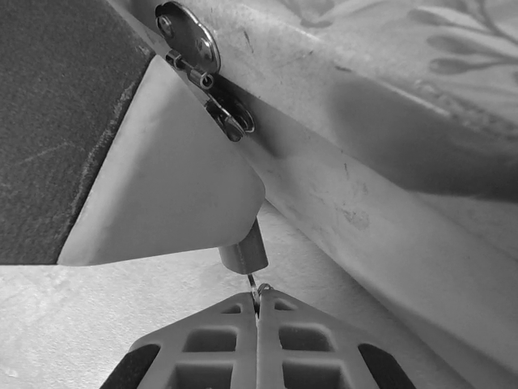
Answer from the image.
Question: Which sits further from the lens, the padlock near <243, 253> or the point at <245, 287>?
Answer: the point at <245, 287>

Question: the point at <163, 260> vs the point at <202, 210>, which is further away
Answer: the point at <163, 260>

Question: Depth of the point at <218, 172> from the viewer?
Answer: 60mm

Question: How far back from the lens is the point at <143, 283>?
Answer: 151mm

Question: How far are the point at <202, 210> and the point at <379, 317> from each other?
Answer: 89mm

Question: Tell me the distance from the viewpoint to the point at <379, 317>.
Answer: 116mm

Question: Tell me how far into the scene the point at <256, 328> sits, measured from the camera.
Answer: 71mm

